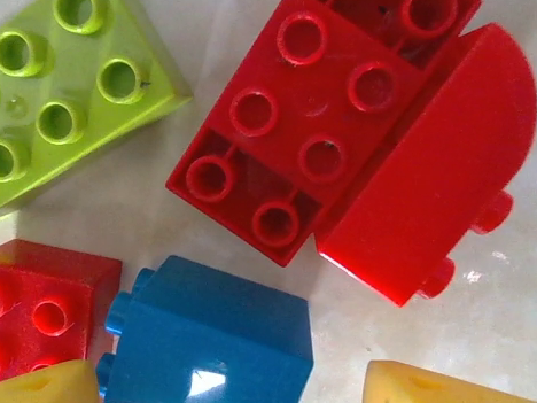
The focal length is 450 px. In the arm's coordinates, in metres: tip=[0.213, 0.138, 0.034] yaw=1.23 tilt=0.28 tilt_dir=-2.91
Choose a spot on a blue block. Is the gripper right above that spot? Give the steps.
Blue block: pixel (205, 351)
Where the gripper would land: (231, 383)
Offset right in the image ≈ -0.006 m
Offset up in the image ≈ 0.007 m
Image right, in the arm's axes = (cos(yaw), sin(yaw)) = (cos(1.23), sin(1.23)) = (0.334, 0.942)
Image up, in the arm's axes = (-sin(yaw), cos(yaw)) = (-0.942, 0.334)
Move = offset right × image right + offset up × image up = -0.006 × (0.334, 0.942) + 0.007 × (-0.942, 0.334) = (-0.009, -0.003) m
Goal = tip + move = (0.213, 0.138) + (-0.009, -0.003) = (0.204, 0.135) m
Length of the move = √((-0.009)² + (-0.003)²) = 0.009 m
Lined up (within 0.02 m)? 0.009 < 0.02, so yes
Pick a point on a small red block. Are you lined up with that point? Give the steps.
Small red block: pixel (33, 300)
Where the gripper would land: (231, 383)
Offset right in the image ≈ -0.049 m
Offset up in the image ≈ 0.011 m
Image right, in the arm's axes = (cos(yaw), sin(yaw)) = (cos(1.23), sin(1.23)) = (0.334, 0.942)
Image up, in the arm's axes = (-sin(yaw), cos(yaw)) = (-0.942, 0.334)
Move = offset right × image right + offset up × image up = -0.049 × (0.334, 0.942) + 0.011 × (-0.942, 0.334) = (-0.027, -0.042) m
Goal = tip + move = (0.213, 0.138) + (-0.027, -0.042) = (0.186, 0.096) m
Length of the move = √((-0.027)² + (-0.042)²) = 0.050 m
Lined up (within 0.02 m)? 0.050 ≥ 0.02, so no
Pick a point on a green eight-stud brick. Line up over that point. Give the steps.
Green eight-stud brick: pixel (22, 93)
Where the gripper would land: (231, 383)
Offset right in the image ≈ -0.046 m
Offset up in the image ≈ 0.059 m
Image right, in the arm's axes = (cos(yaw), sin(yaw)) = (cos(1.23), sin(1.23)) = (0.334, 0.942)
Image up, in the arm's axes = (-sin(yaw), cos(yaw)) = (-0.942, 0.334)
Move = offset right × image right + offset up × image up = -0.046 × (0.334, 0.942) + 0.059 × (-0.942, 0.334) = (-0.071, -0.024) m
Goal = tip + move = (0.213, 0.138) + (-0.071, -0.024) = (0.142, 0.114) m
Length of the move = √((-0.071)² + (-0.024)²) = 0.075 m
Lined up before moving (within 0.02 m)? 0.075 ≥ 0.02, so no
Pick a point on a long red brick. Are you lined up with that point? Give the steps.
Long red brick: pixel (320, 128)
Where the gripper would land: (231, 383)
Offset right in the image ≈ 0.016 m
Offset up in the image ≈ 0.051 m
Image right, in the arm's axes = (cos(yaw), sin(yaw)) = (cos(1.23), sin(1.23)) = (0.334, 0.942)
Image up, in the arm's axes = (-sin(yaw), cos(yaw)) = (-0.942, 0.334)
Move = offset right × image right + offset up × image up = 0.016 × (0.334, 0.942) + 0.051 × (-0.942, 0.334) = (-0.043, 0.032) m
Goal = tip + move = (0.213, 0.138) + (-0.043, 0.032) = (0.170, 0.170) m
Length of the move = √((-0.043)² + 0.032²) = 0.054 m
Lined up (within 0.02 m)? 0.054 ≥ 0.02, so no
